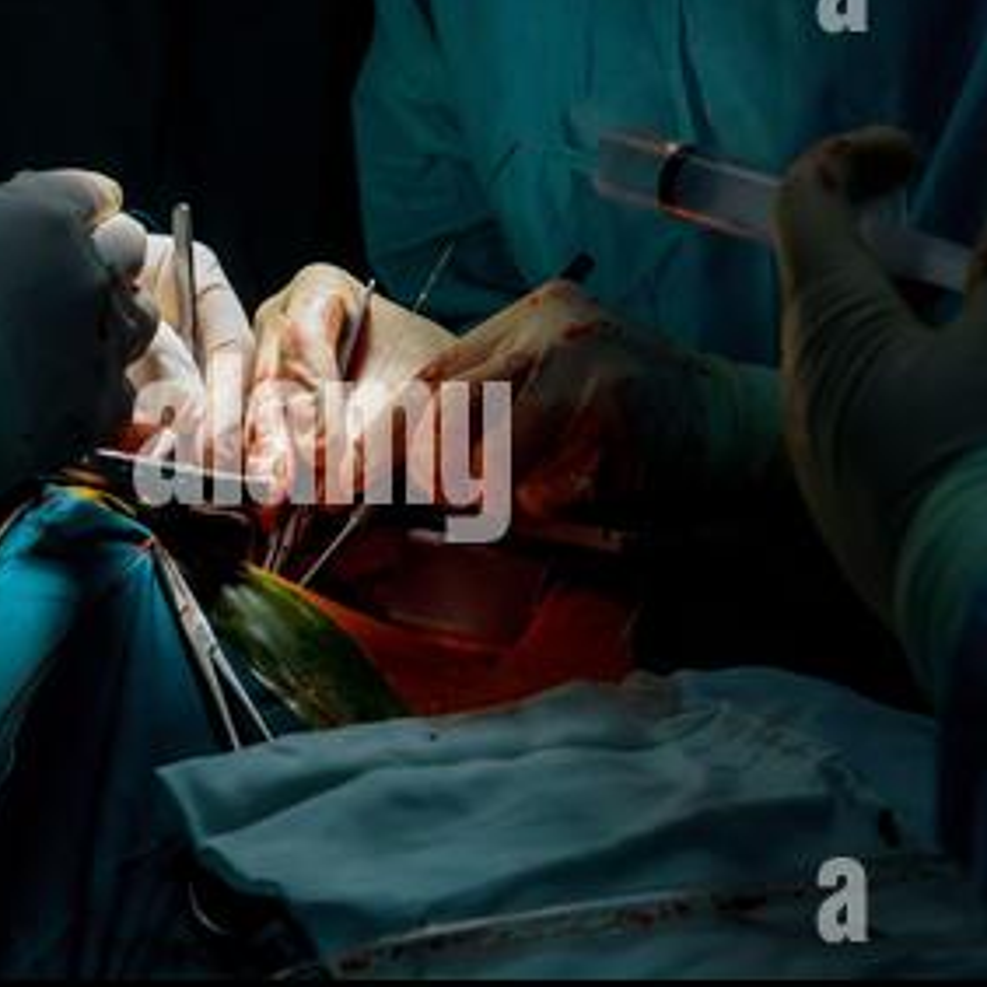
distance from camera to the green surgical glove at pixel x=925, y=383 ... 107.9 cm
